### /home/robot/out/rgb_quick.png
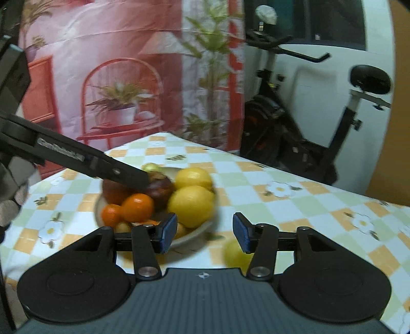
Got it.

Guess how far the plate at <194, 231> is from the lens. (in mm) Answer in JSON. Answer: {"value_mm": 218}
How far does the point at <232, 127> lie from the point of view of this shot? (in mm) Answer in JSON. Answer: {"value_mm": 1133}
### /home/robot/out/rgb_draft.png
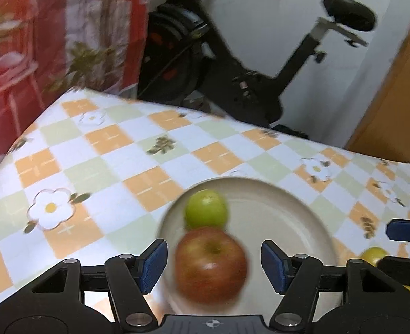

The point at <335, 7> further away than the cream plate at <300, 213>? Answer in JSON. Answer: {"value": true}
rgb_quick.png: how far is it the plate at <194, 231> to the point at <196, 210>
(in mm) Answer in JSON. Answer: {"value_mm": 26}
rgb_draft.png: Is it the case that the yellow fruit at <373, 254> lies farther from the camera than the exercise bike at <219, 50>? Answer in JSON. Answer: {"value": false}
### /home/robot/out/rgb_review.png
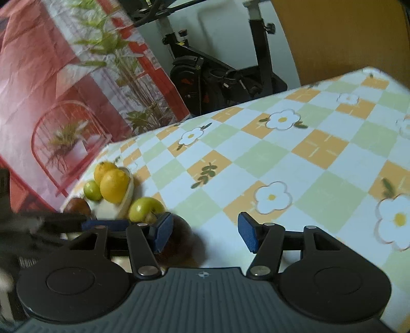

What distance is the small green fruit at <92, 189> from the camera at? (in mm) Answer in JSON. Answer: {"value_mm": 344}
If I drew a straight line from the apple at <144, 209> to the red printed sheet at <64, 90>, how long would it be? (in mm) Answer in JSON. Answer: {"value_mm": 907}
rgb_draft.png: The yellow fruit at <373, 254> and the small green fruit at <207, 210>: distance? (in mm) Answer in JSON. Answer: {"value_mm": 199}
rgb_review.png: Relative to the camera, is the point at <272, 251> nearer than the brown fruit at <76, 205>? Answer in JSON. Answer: {"value": true}
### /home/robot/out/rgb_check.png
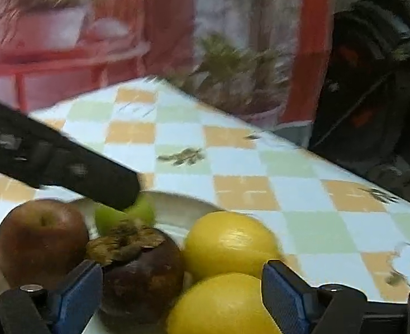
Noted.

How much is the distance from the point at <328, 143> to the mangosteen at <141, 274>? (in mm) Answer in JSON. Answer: {"value_mm": 1123}
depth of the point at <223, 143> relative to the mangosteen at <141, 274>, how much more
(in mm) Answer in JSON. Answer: {"value_mm": 237}
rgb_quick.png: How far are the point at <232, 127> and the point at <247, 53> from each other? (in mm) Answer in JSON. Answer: {"value_mm": 686}
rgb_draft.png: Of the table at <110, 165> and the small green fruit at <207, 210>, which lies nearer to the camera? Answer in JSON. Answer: {"value": "small green fruit"}
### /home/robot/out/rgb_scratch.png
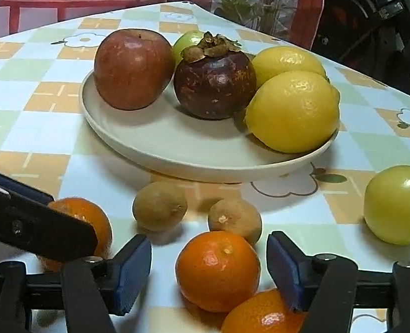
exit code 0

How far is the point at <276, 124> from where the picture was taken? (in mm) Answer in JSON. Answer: {"value_mm": 229}
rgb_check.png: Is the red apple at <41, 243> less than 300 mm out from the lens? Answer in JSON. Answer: {"value": true}
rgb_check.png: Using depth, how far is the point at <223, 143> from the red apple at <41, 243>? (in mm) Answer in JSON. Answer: {"value_mm": 263}
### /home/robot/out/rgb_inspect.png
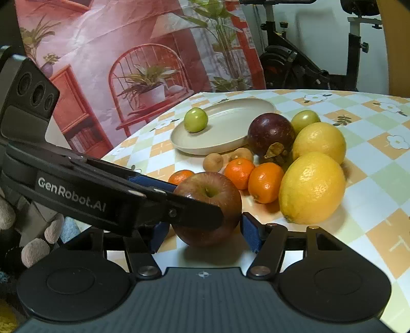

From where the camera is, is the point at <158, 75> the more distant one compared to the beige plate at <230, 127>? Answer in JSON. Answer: {"value": true}
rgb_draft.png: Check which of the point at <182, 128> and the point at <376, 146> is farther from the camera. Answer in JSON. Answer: {"value": "point at <376, 146>"}
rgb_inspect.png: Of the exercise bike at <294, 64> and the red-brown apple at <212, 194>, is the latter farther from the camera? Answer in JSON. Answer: {"value": false}
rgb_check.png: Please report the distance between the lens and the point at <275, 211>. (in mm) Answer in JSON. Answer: {"value_mm": 352}
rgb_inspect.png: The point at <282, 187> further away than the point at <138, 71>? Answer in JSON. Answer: {"value": false}
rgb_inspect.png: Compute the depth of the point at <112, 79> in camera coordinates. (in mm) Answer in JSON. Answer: {"value_mm": 777}
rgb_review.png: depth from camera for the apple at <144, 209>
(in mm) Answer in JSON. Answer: {"value_mm": 214}
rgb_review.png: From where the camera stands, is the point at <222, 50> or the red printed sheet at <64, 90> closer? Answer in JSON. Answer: {"value": "red printed sheet at <64, 90>"}
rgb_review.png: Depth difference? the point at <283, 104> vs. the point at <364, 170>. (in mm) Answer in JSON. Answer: {"value_mm": 154}
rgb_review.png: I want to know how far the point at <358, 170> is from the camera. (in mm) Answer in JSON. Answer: {"value_mm": 152}
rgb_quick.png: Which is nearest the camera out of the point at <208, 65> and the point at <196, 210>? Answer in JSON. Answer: {"value": "point at <196, 210>"}
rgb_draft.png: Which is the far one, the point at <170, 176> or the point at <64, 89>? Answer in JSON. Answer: {"value": "point at <64, 89>"}
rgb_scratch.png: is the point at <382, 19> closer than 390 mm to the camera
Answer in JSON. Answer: {"value": false}
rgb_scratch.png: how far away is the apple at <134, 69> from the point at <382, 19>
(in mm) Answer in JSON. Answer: {"value_mm": 969}
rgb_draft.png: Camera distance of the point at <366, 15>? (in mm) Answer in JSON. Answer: {"value_mm": 562}
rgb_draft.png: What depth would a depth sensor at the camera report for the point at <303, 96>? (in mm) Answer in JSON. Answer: {"value_mm": 1158}
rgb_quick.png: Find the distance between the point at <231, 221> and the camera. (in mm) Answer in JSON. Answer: {"value_mm": 269}
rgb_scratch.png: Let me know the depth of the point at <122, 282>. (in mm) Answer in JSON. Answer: {"value_mm": 104}
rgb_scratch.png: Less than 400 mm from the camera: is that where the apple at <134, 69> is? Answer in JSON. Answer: {"value": true}
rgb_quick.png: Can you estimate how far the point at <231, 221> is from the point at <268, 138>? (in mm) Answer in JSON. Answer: {"value_mm": 949}
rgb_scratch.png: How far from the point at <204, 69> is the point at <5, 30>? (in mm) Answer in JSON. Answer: {"value_mm": 761}
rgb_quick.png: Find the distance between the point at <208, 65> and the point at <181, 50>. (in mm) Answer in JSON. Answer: {"value_mm": 169}
